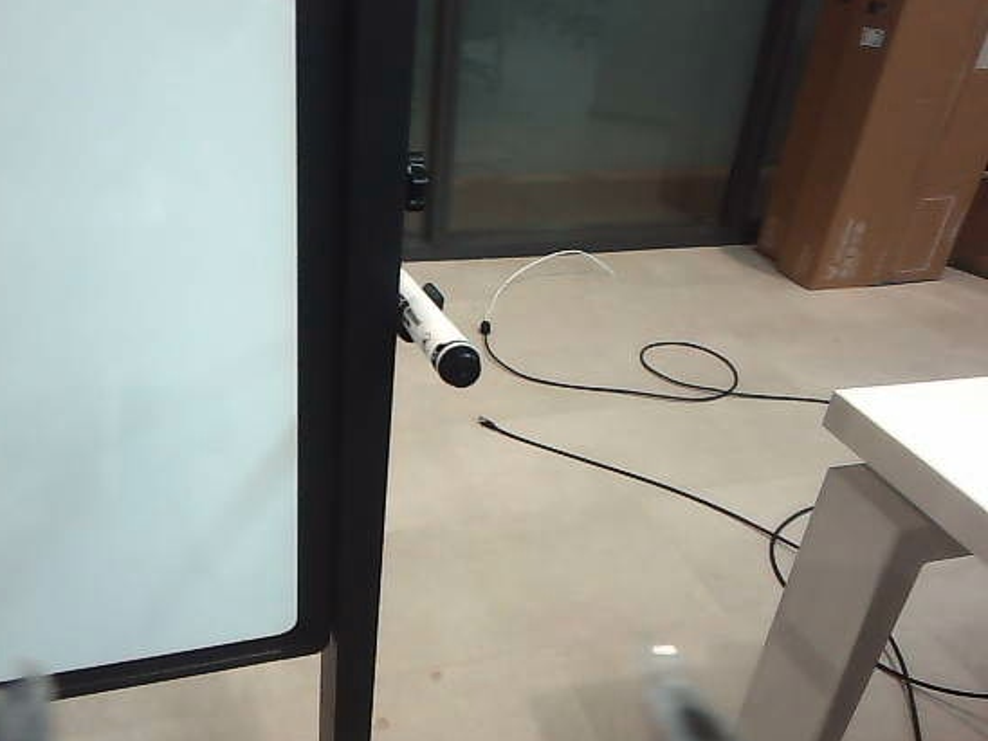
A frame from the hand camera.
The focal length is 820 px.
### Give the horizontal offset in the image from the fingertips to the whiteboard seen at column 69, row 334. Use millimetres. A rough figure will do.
Looks like 117 mm to the left.

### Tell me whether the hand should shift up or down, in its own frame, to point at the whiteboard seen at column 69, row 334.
Move down.

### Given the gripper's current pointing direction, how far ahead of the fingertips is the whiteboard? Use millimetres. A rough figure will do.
186 mm from the fingertips.

